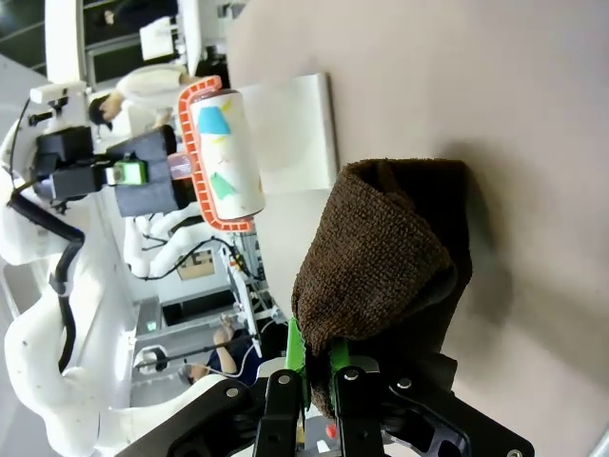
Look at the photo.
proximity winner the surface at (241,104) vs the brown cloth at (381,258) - the brown cloth at (381,258)
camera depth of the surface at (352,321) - 0.114m
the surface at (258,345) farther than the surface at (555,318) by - 2.214m
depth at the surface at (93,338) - 3.375m
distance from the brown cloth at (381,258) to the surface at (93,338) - 4.246m
